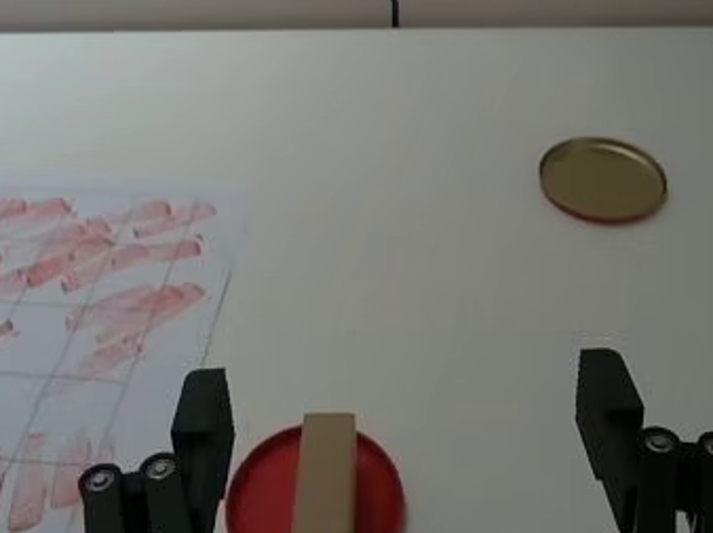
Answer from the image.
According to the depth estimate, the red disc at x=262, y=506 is 31.6 centimetres from the camera.
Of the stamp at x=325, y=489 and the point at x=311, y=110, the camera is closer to the stamp at x=325, y=489.
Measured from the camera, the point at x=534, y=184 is 43.7 centimetres away.
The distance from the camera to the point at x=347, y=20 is 54.9 centimetres.
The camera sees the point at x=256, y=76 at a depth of 50.9 centimetres.
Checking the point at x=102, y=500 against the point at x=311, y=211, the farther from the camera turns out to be the point at x=311, y=211.
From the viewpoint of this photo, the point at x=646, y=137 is 45.9 centimetres away.
